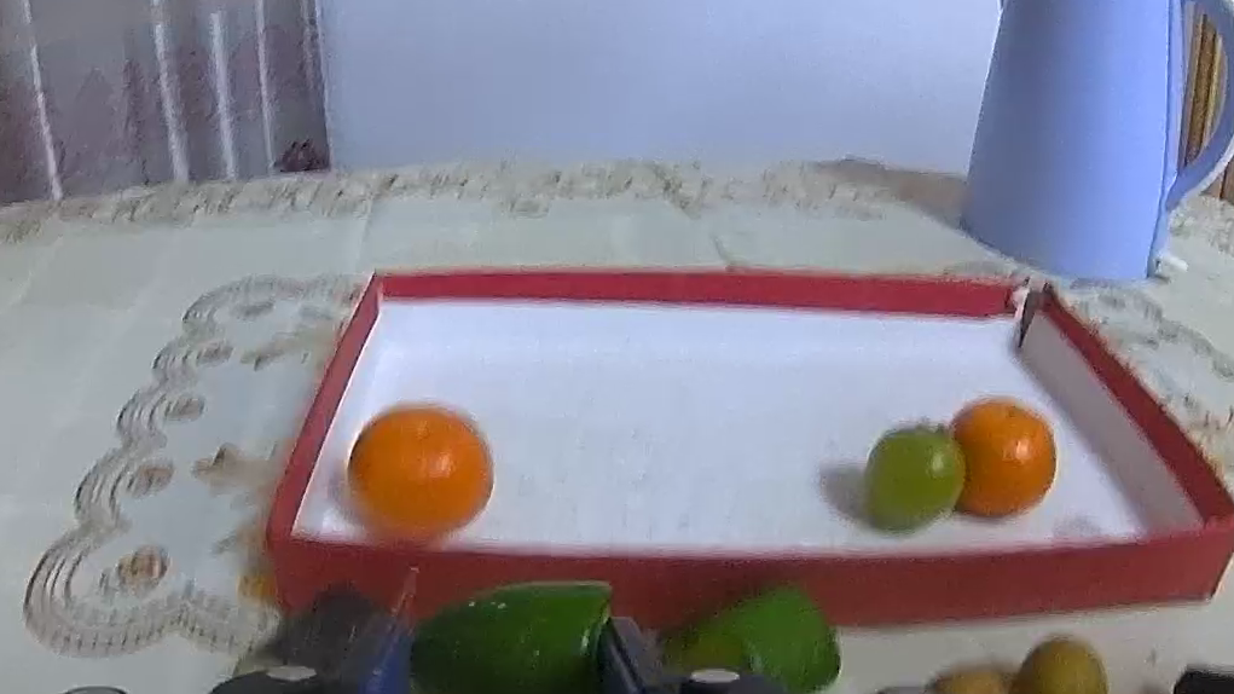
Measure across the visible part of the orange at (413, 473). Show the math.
Actual size ~ 4.4 cm
Opposite edges: (345, 473), (492, 473)
Size in the image = 492 - 345 = 147 px
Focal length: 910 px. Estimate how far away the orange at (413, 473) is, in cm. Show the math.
Distance = focal length * actual size / size in the image = 910 * 4.4 / 147 = 27.2 cm
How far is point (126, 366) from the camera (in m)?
0.382
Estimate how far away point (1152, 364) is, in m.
0.383
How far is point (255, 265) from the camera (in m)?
0.486
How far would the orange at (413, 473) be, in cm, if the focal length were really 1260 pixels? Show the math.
Distance = focal length * actual size / size in the image = 1260 * 4.4 / 147 = 37.7 cm
